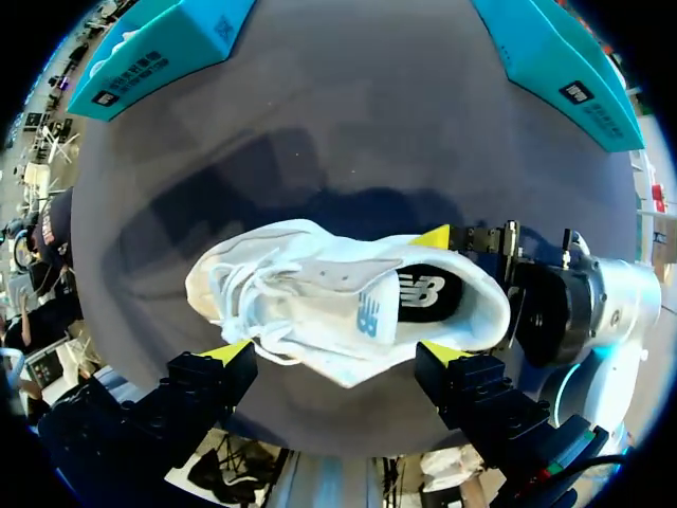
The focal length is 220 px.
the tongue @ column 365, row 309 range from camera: 13.1 centimeters
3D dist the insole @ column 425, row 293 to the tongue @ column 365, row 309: 8.6 centimeters
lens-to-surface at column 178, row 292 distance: 25.5 centimeters
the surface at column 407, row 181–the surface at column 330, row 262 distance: 13.3 centimeters
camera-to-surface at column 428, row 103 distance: 19.3 centimeters
